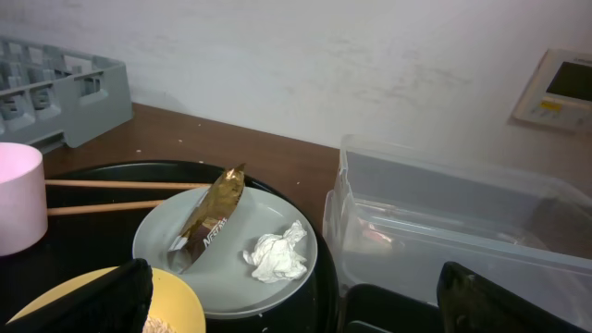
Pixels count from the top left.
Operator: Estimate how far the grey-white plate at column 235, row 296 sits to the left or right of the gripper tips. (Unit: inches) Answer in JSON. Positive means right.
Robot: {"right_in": -2.1}
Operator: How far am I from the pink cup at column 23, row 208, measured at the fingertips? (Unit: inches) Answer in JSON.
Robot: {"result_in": 11.3}
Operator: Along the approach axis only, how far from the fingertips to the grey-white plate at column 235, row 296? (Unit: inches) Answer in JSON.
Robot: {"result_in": 5.0}
